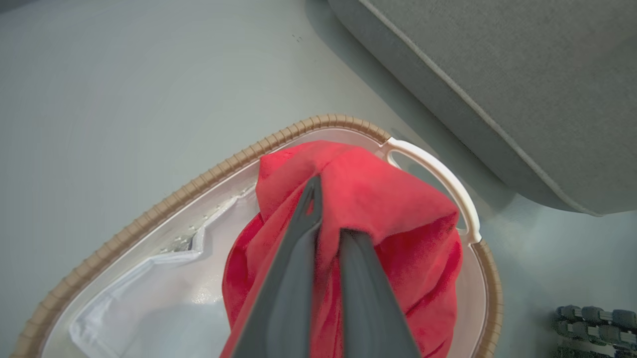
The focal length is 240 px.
Give me the range from the camera to the spot at pixel 442,155. No need to be exact.
Answer:
Approximately 45 centimetres
Which is the more distant of the spot at pixel 587,190 and the spot at pixel 279,13?
Answer:
The spot at pixel 279,13
What is the distance between the camera and the spot at pixel 178,119? No need to be exact.
Answer:
Approximately 35 centimetres
What's the as-the-crow-flies distance from the spot at pixel 178,119 to the spot at pixel 442,155? No need to be exact.
Answer:
Approximately 45 centimetres
What's the camera depth reading for the spot at pixel 454,92? No need to be exact.
Answer:
Approximately 32 centimetres
The spot at pixel 451,106 is how far from the camera? No need to be exact.
Answer:
Approximately 34 centimetres
For this image, determine the depth of the spot at pixel 120,151. No need to be exact.
Answer:
Approximately 32 centimetres
